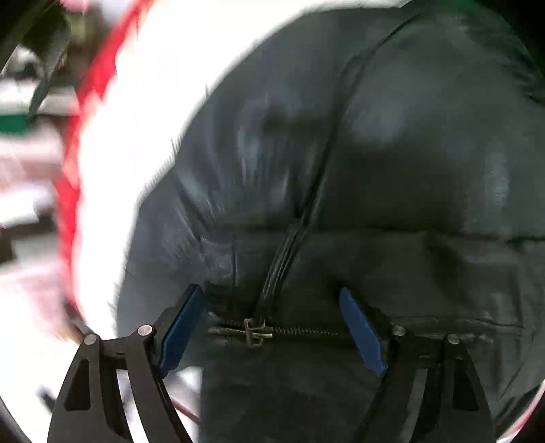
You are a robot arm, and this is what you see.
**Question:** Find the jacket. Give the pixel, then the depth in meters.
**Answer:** [391, 143], 0.09 m

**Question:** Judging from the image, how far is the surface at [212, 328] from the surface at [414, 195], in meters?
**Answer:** approx. 0.14 m

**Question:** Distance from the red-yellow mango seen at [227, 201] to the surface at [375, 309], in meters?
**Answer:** I don't see the red-yellow mango anywhere in the frame.

